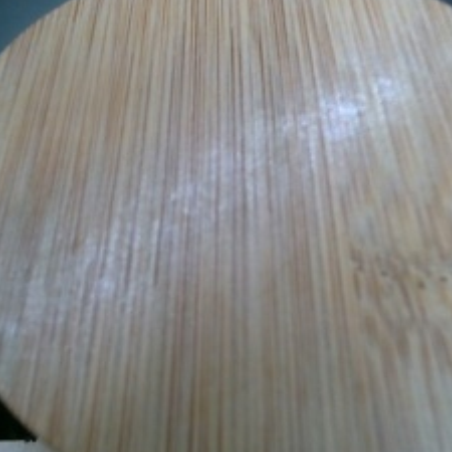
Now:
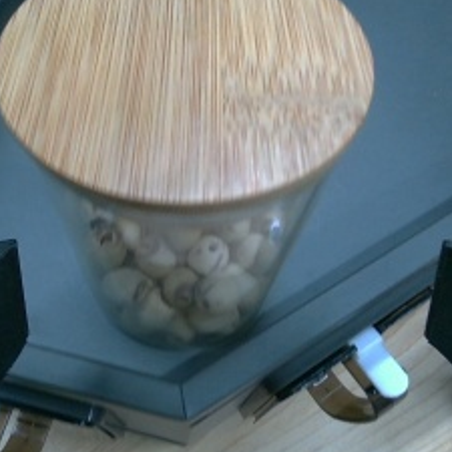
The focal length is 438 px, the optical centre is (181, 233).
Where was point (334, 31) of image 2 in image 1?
moved
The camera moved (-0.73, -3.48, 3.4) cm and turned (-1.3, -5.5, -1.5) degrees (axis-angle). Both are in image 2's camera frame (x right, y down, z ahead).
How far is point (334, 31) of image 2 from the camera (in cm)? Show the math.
In image 1: it moved, so can't triangulate
Depth by eye ≈ 8.6 cm
